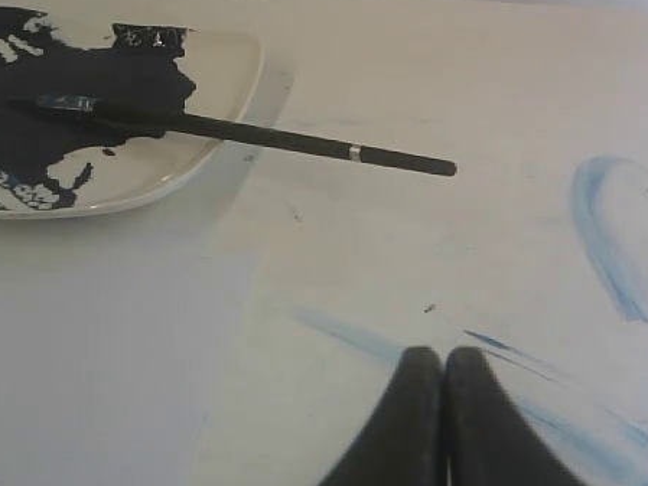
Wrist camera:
How far apart sideways are the gripper tips and the paper at (87, 390), and in what direction?
Options: right 143 mm | left 143 mm
left 143 mm
Determine the left-right offset of the brush at (280, 140) from the fingertips.
Options: right 83 mm | left 83 mm
left 83 mm
Would moving the gripper 600 mm in its pointing direction leave it still before the brush at (280, 140)?
Options: Yes | No
No
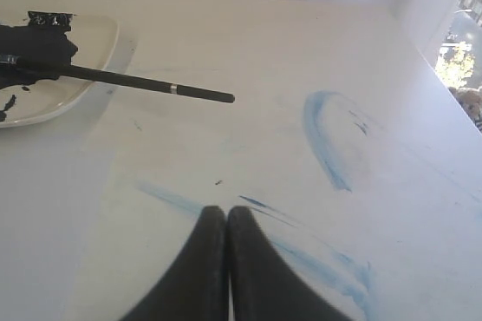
How far apart sideways are the gripper tips and the paper at (11, 240), and in what direction?
Options: left 140 mm | right 140 mm
left 140 mm
Determine the left-right offset of the brush at (115, 76) from the fingertips.
Options: right 97 mm | left 97 mm
left 97 mm
Would moving the gripper 99 mm in its pointing direction leave it still before the paper at (11, 240)?
Options: No | Yes
Yes
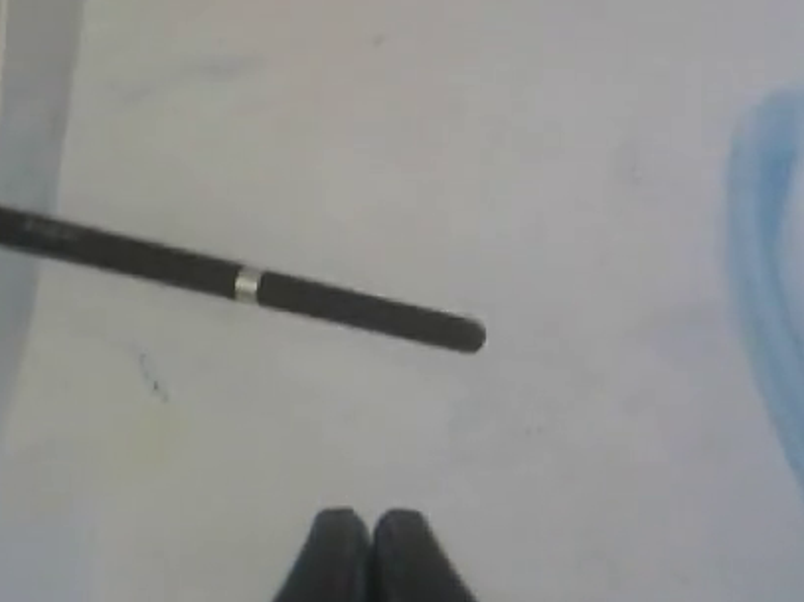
How far apart sideways are the gripper tips and the curved stroke at (789, 389), and in what direction?
Options: right 116 mm | left 116 mm
right 116 mm
Would moving the gripper 200 mm in its pointing direction leave it still before the curved stroke at (789, 389)?
Options: Yes | No
No
